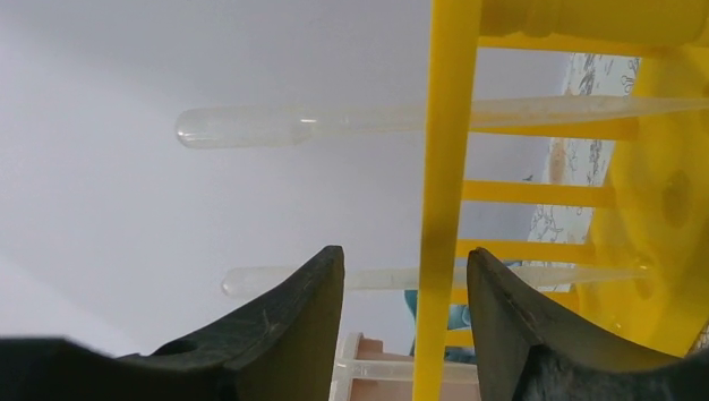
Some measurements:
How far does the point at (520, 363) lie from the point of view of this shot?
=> About 7.7 centimeters.
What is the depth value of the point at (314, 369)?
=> About 10.4 centimeters.
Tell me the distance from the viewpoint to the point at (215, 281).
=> About 54.5 centimeters.
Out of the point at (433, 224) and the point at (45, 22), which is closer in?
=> The point at (433, 224).
